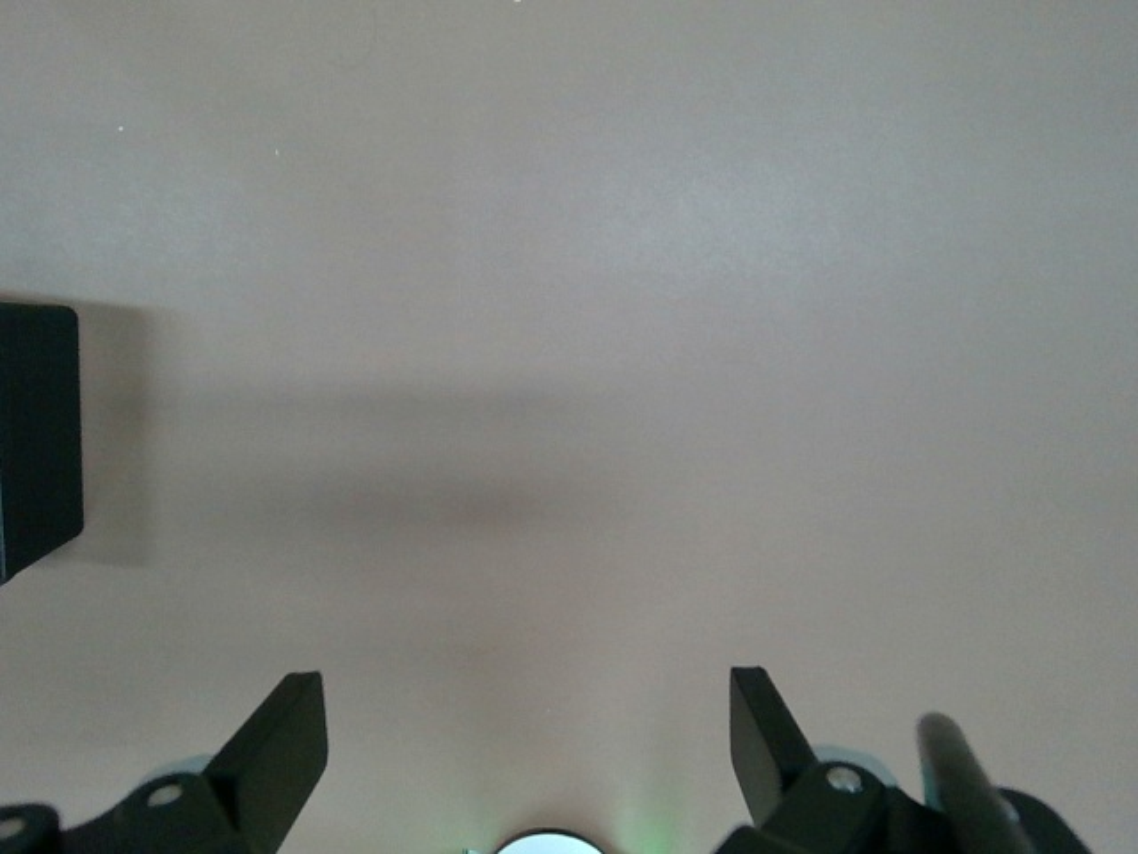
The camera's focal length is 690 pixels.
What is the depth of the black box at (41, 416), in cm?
60.7
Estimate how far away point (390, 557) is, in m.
0.664
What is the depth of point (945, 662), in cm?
65.9
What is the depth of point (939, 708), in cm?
66.9
